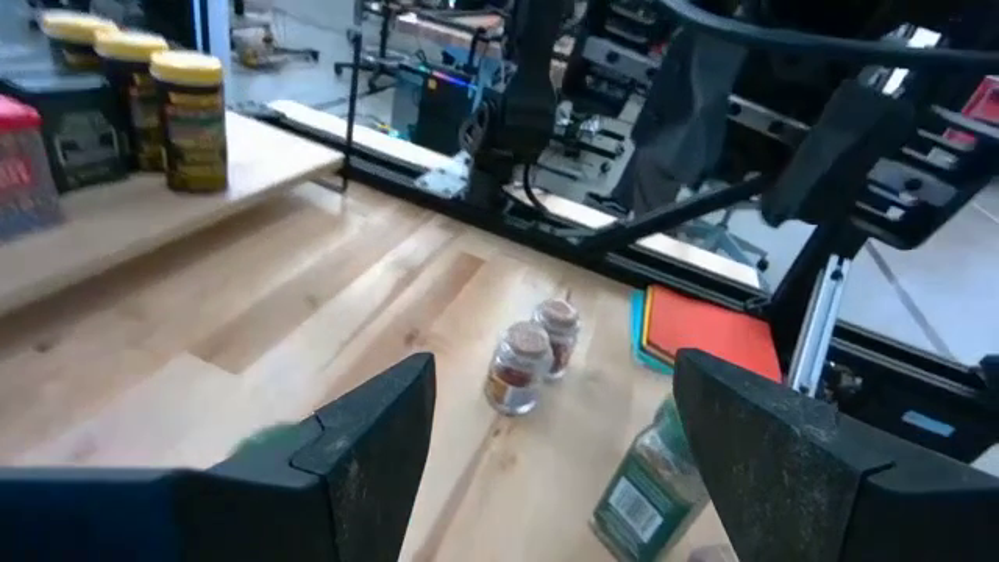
How much further along its pointing direction must the tool tip go to reach the level of the green-lidded spice jar seen at (653, 500)?
The green-lidded spice jar seen at (653, 500) is 11.5 centimeters ahead.
Relative to the hand, does the green-lidded spice jar seen at (653, 500) fall on the left or right?
Should be right.
